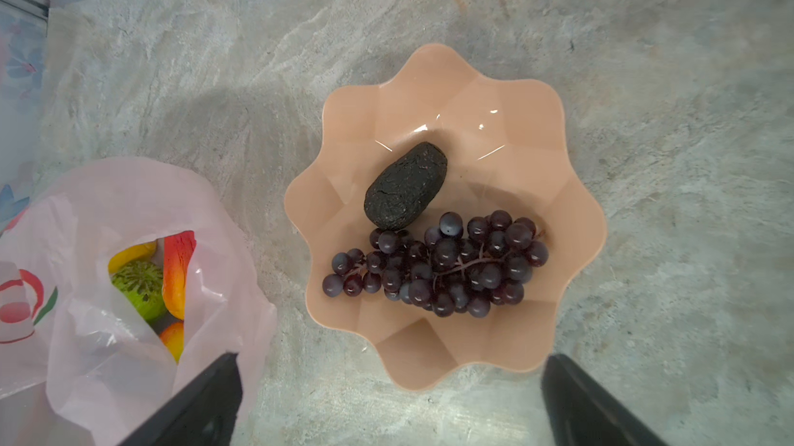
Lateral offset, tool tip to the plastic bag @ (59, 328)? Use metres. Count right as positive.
-0.214
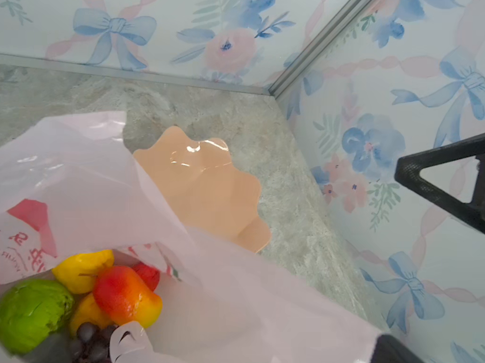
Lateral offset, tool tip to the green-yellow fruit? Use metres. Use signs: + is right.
-0.179
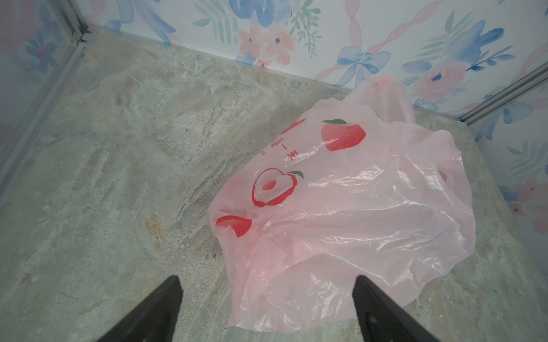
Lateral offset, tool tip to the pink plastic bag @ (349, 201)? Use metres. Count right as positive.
+0.097
